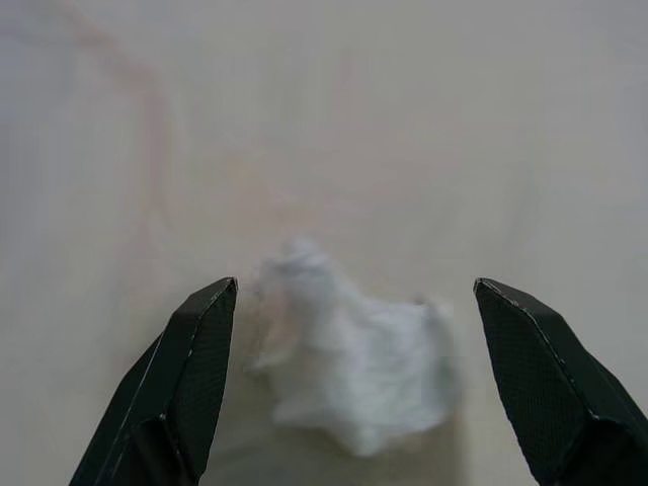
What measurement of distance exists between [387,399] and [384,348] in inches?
0.45

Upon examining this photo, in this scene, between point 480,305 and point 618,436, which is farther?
point 480,305

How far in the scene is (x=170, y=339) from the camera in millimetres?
76

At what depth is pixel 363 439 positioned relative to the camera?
9.1cm

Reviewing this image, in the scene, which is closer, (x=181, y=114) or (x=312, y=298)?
(x=312, y=298)

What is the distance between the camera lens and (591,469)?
67mm

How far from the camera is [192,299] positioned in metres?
0.09

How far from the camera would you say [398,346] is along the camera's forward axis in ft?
0.33

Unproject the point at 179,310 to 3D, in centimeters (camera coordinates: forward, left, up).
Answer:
(8.4, 3.0, -1.5)

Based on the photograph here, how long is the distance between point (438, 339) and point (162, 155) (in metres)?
0.14

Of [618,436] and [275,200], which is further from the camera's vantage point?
[275,200]

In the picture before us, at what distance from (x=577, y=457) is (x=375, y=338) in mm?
45

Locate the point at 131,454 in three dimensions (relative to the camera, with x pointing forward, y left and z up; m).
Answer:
(0.061, 0.029, -0.032)

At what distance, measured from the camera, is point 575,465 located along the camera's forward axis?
0.227 feet

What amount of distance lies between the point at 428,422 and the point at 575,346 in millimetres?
43

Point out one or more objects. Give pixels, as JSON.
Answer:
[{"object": "crumpled white tissue", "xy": [353, 371]}]

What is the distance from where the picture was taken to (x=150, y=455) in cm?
6.5

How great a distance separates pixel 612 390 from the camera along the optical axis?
0.220 feet
